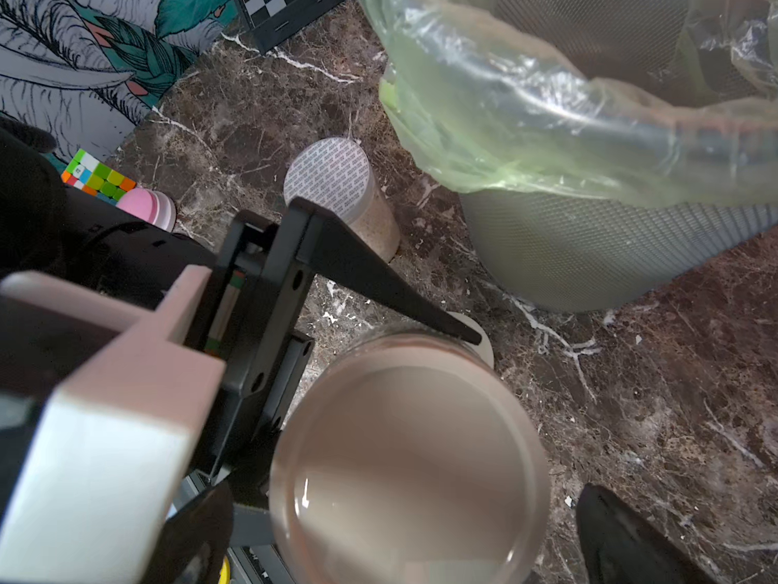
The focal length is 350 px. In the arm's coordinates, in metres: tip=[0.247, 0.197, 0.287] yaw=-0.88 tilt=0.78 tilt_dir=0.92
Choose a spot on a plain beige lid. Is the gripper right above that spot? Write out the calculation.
Plain beige lid: at (410, 469)
Where the gripper would land: (410, 495)
Gap right in the picture ≈ 0.000 m
Gap up in the picture ≈ 0.008 m
Picture right, in the arm's axes = (cos(yaw), sin(yaw)) = (cos(-0.88), sin(-0.88)) = (0.637, -0.771)
Picture up, in the arm's axes = (-sin(yaw), cos(yaw)) = (0.771, 0.637)
Move = gap right * picture right + gap up * picture up = 0.000 * (0.637, -0.771) + 0.008 * (0.771, 0.637) = (0.006, 0.005) m
New position = tip + move = (0.247, 0.197) + (0.006, 0.005) = (0.253, 0.202) m
Length of the move = sqrt(0.006^2 + 0.005^2) = 0.008 m
Lined up (within 0.02 m)? 0.008 < 0.02, so yes
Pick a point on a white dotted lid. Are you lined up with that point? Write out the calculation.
White dotted lid: at (331, 179)
Where the gripper would land: (410, 495)
Gap right in the picture ≈ -0.099 m
Gap up in the picture ≈ 0.210 m
Picture right, in the arm's axes = (cos(yaw), sin(yaw)) = (cos(-0.88), sin(-0.88)) = (0.637, -0.771)
Picture up, in the arm's axes = (-sin(yaw), cos(yaw)) = (0.771, 0.637)
Move = gap right * picture right + gap up * picture up = -0.099 * (0.637, -0.771) + 0.210 * (0.771, 0.637) = (0.099, 0.210) m
New position = tip + move = (0.247, 0.197) + (0.099, 0.210) = (0.346, 0.407) m
Length of the move = sqrt(0.099^2 + 0.210^2) = 0.232 m
Lined up (within 0.02 m)? 0.232 >= 0.02, so no
